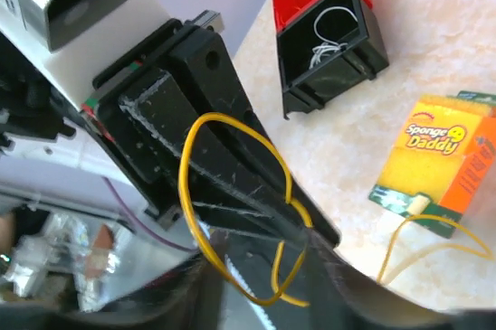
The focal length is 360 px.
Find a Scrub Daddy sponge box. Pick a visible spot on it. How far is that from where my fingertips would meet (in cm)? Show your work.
Where the fingertips would meet: pixel (266, 236), depth: about 14.9 cm
Scrub Daddy sponge box: pixel (451, 137), depth: about 32.9 cm
Ahead = object depth - fingertip depth = 32.9 - 14.9 = 18.0 cm
Right of the fingertips: about 16.8 cm
Down from the fingertips: about -6.7 cm
Total distance = sqrt(ahead^2 + right^2 + down^2) = sqrt(18.0^2 + 16.8^2 + (-6.7)^2) = 25.5 cm
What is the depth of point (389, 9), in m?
0.512
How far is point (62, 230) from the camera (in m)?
1.163
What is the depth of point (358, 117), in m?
0.497
